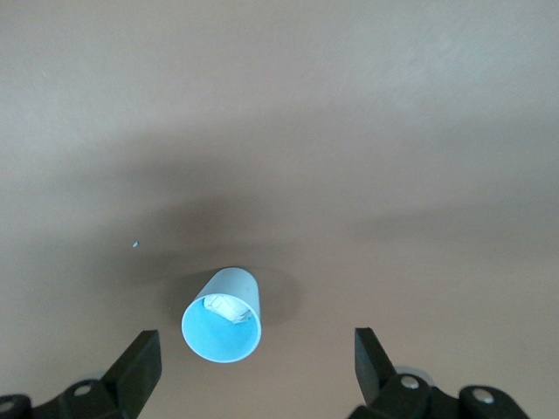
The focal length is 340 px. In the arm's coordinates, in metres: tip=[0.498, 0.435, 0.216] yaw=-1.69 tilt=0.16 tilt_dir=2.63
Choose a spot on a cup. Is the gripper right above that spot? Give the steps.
Cup: pixel (222, 327)
Going straight down, the gripper lands at: (281, 213)
Gap right in the image ≈ -0.064 m
Gap up in the image ≈ -0.121 m
Image right, in the arm's axes = (cos(yaw), sin(yaw)) = (cos(-1.69), sin(-1.69)) = (-0.119, -0.993)
Image up, in the arm's axes = (-sin(yaw), cos(yaw)) = (0.993, -0.119)
Move = gap right × image right + gap up × image up = -0.064 × (-0.119, -0.993) + (-0.121) × (0.993, -0.119) = (-0.113, 0.078) m
Target = tip + move = (0.498, 0.435) + (-0.113, 0.078) = (0.385, 0.513) m
Distance to move = √((-0.113)² + 0.078²) = 0.137 m
Lined up (within 0.02 m)? 0.137 ≥ 0.02, so no
